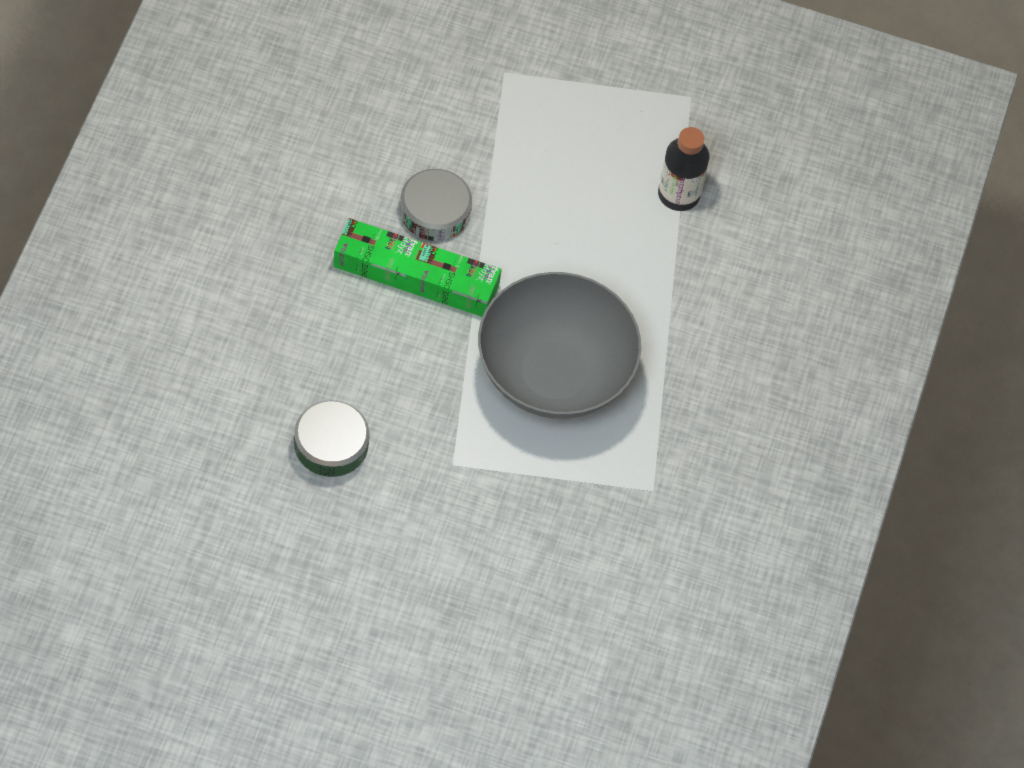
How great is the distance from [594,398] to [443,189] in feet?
1.051

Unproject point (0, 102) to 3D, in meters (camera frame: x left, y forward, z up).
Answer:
(0.761, 4.829, 0.419)

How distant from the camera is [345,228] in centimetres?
380.6

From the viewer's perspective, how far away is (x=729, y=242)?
3883 mm

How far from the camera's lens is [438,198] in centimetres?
384.1

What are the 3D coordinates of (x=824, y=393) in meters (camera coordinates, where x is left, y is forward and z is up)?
(-0.365, 3.791, -0.011)

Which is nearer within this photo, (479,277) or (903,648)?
(479,277)

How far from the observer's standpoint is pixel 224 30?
397.8cm

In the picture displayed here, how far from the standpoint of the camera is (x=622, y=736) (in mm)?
3560

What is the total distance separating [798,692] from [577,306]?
1.735 ft

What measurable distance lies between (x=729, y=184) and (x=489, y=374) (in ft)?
1.437

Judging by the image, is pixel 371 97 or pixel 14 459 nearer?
pixel 14 459

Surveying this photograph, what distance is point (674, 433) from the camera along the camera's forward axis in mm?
3750

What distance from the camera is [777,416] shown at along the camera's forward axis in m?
3.772

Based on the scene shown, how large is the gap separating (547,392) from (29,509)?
609 mm

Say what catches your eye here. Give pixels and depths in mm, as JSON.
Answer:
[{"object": "can", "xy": [331, 438], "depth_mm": 3673}, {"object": "bowl", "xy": [559, 344], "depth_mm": 3791}]

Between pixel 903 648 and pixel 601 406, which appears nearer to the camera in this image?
pixel 601 406

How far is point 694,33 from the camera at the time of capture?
13.219ft
